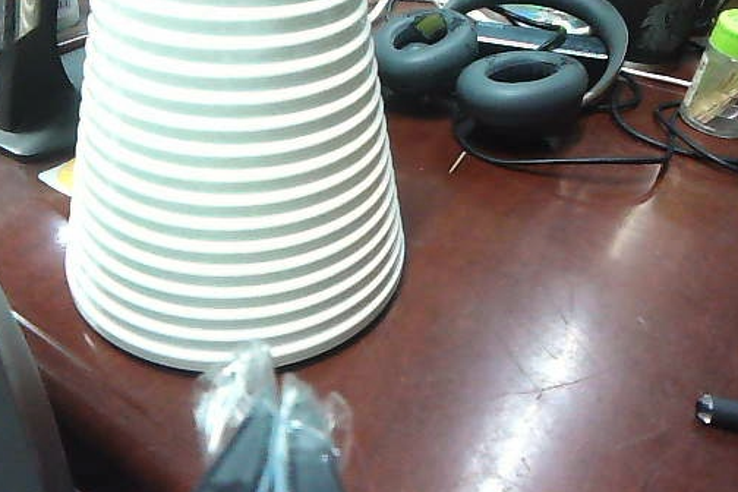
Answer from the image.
Along the approach vector, what's the offset from the TCP to the big white ribbed cone at x=236, y=72? Answer in inches. Roughly is fine. Answer in a sentence.
I'd say 5 inches.

Is it a move to the right to line the TCP up with the big white ribbed cone at x=236, y=72? (yes/no)
no

